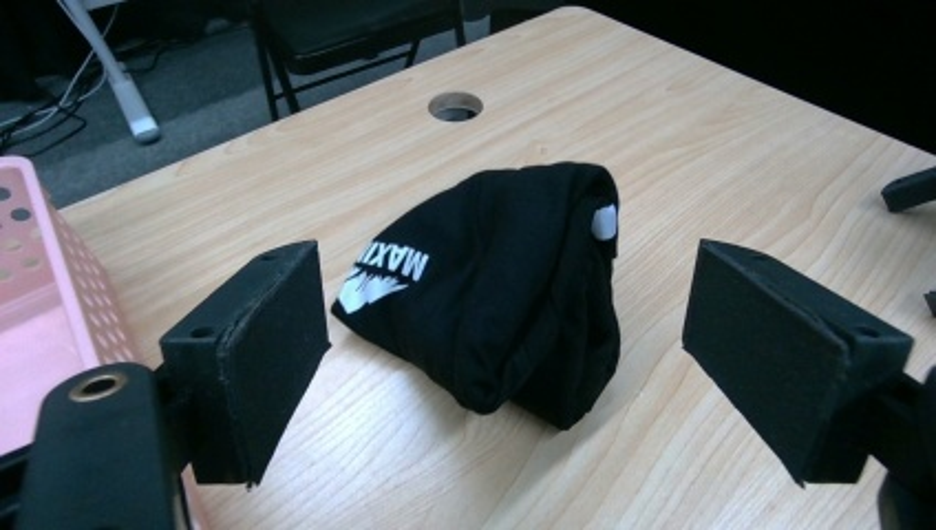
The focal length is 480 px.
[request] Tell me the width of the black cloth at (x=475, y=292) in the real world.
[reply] 14.5 centimetres.
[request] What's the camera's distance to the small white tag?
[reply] 20.9 centimetres.
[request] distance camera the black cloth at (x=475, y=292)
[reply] 21.0 centimetres.
